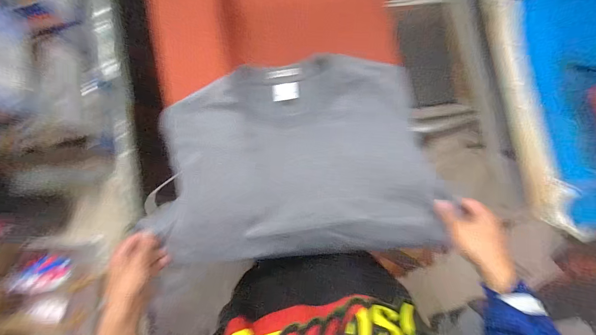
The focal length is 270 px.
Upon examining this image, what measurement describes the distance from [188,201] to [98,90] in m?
0.31

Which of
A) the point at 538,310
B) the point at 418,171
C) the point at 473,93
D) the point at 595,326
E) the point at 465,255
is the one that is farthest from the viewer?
the point at 595,326

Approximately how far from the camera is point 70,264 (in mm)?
520

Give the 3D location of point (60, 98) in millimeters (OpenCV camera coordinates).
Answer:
(-411, -118, 469)

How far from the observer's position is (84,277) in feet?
1.71

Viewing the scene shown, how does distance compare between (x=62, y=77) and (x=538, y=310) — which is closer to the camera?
(x=538, y=310)

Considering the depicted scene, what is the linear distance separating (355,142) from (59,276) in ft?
1.96

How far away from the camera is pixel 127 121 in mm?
623

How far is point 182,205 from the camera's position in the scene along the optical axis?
18.54 inches

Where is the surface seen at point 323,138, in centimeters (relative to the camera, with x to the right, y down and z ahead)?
(4.4, -5.0, 47.3)

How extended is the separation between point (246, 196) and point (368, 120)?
247 millimetres

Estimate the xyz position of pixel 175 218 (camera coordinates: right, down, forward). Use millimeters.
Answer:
(-213, 89, 472)

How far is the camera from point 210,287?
2.434 feet

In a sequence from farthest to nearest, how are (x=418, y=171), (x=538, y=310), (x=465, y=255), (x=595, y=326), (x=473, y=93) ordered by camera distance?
(x=595, y=326), (x=473, y=93), (x=418, y=171), (x=465, y=255), (x=538, y=310)

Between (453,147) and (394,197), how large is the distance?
88.7 centimetres

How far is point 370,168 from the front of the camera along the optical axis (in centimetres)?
47.4

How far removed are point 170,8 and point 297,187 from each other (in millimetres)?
376

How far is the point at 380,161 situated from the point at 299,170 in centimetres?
14.0

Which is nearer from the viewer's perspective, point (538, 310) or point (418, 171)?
point (538, 310)

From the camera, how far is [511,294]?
1.161 feet

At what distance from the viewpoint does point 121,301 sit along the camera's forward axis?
38.9 centimetres

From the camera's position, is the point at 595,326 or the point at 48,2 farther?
the point at 595,326

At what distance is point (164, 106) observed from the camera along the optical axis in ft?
1.48
